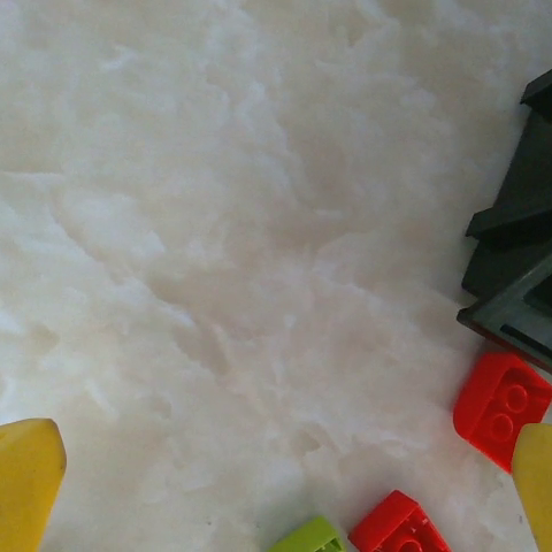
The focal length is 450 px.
- Does the red lego at (505,396) come before or after the image centre in a right-to-left scan?
= before
- Gust hitting the red lego at (505,396) on its centre-facing side: would it move right or left in the photo?
= right
